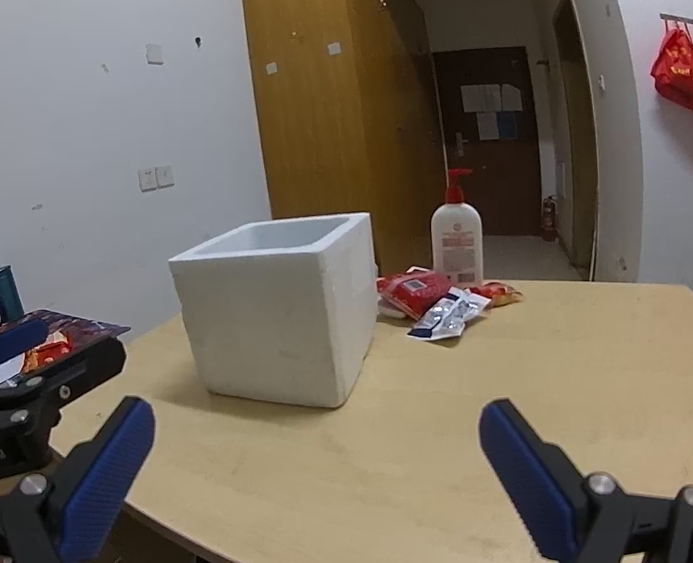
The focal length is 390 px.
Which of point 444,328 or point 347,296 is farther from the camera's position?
point 444,328

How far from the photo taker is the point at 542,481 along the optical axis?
0.072m

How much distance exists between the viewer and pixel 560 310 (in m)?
0.513

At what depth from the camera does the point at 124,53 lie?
111.6 cm

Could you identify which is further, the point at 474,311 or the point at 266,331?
the point at 474,311

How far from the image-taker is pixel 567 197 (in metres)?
3.030

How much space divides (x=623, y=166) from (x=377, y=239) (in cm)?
132.9

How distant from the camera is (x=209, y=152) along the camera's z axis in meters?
1.615

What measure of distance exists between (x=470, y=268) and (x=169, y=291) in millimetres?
1225

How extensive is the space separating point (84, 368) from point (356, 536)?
7.94 inches

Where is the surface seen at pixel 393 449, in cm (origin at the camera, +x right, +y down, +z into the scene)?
(4.1, 14.1, 30.7)

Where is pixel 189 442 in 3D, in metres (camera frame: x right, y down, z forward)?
(-0.150, 0.156, 0.334)

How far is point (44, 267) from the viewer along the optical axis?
92.9cm

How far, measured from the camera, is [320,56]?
5.559 ft

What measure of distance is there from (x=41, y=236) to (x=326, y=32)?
60.99 inches

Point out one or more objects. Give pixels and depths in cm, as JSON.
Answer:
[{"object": "blue-and-white packet", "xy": [449, 314], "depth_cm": 50.6}, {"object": "white pump bottle", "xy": [457, 237], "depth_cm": 58.8}, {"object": "orange-red packet", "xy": [497, 291], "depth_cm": 54.8}, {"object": "red pouch", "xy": [411, 291], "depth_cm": 53.1}]

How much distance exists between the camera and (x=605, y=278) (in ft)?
6.274

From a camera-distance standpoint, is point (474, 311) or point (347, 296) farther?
point (474, 311)
